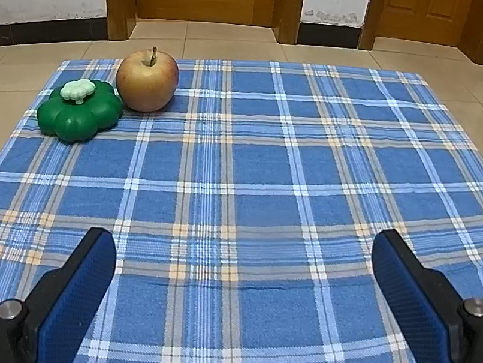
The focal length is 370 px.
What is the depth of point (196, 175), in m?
0.331
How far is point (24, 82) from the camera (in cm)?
143.8
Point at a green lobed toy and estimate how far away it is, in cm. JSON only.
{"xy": [79, 110], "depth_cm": 35.0}
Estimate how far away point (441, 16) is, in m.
2.081
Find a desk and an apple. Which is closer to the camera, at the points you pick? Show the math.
Desk: at (251, 192), depth ≈ 32.0 cm
Apple: at (148, 81), depth ≈ 36.9 cm
Depths: 32.0 < 36.9
Answer: desk
